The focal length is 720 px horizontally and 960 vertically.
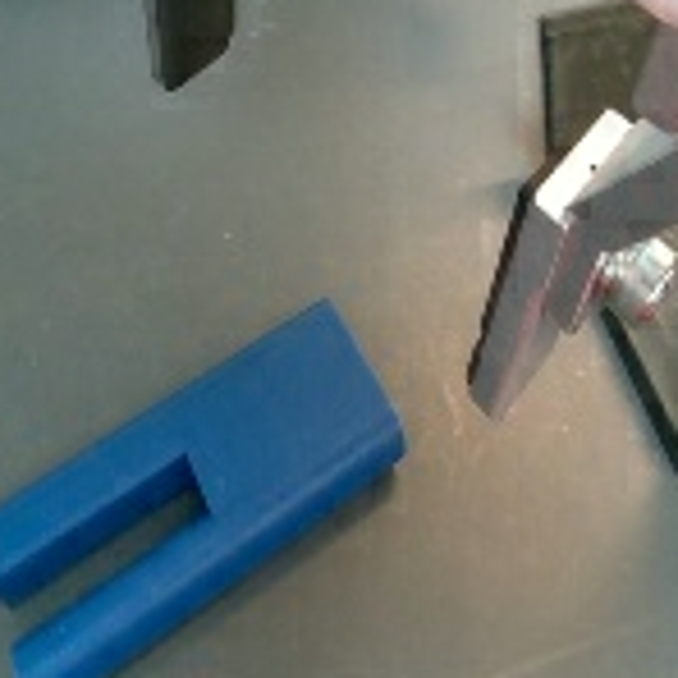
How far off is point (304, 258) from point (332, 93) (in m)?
0.059

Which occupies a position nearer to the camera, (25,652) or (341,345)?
(25,652)

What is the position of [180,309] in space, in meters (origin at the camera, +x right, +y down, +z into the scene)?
(-0.048, -0.007, 0.213)

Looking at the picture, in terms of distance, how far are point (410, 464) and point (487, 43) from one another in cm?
14.1

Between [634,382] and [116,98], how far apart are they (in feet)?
0.607

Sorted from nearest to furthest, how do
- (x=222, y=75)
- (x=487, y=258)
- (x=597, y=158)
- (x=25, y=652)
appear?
(x=597, y=158)
(x=25, y=652)
(x=487, y=258)
(x=222, y=75)

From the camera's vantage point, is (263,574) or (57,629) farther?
(263,574)

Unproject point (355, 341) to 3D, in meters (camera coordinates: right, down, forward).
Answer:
(0.004, 0.000, 0.192)

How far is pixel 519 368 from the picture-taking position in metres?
0.129

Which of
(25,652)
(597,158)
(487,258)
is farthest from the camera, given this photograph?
(487,258)

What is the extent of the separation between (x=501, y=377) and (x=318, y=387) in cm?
6.4

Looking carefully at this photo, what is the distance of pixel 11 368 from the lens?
20.1 cm

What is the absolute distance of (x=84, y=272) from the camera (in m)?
0.217

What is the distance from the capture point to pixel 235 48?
268 mm

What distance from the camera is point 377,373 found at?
20.6 centimetres

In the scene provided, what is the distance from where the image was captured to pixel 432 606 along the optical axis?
0.177 metres

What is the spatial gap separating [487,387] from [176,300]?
0.111 metres

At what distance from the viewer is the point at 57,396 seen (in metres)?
0.197

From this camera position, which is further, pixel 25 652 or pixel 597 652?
pixel 597 652

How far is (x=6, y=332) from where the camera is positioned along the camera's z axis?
0.206 meters

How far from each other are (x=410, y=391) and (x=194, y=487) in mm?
63

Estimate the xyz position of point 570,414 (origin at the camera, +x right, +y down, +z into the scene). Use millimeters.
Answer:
(64, 16, 204)

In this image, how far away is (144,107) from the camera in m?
0.251
